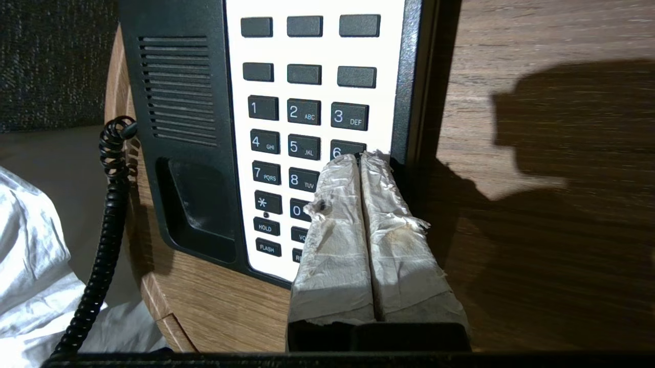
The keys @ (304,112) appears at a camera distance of 135 millimetres.
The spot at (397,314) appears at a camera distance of 74 millimetres.
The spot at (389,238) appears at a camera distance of 93 millimetres.
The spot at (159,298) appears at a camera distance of 279 millimetres.
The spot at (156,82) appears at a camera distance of 167 millimetres.
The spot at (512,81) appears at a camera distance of 131 millimetres.
